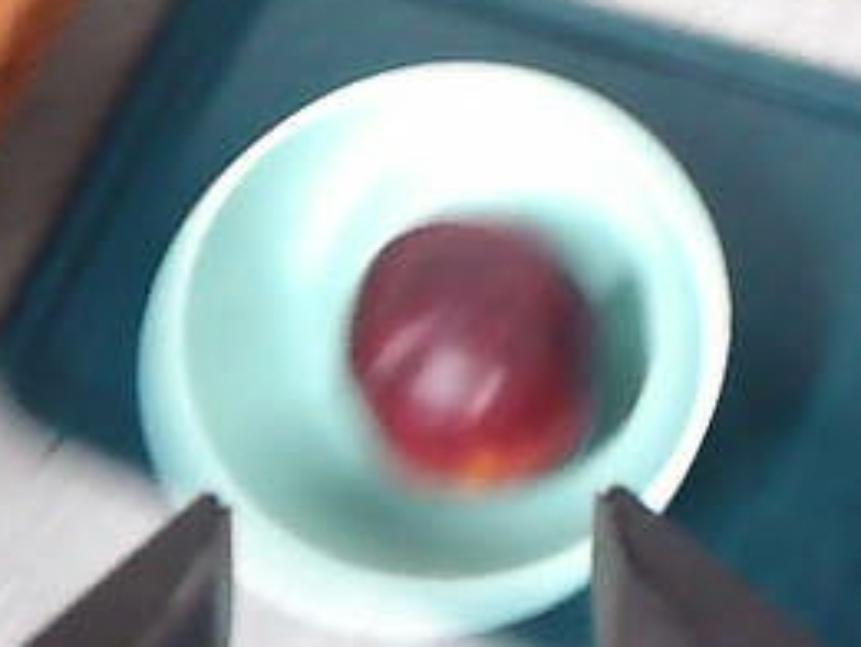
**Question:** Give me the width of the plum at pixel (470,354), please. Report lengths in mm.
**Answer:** roughly 50 millimetres

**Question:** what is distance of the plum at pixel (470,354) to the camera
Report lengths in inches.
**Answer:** Close to 12.0 inches.

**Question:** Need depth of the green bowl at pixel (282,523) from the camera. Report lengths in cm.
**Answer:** It's about 31.3 centimetres away.

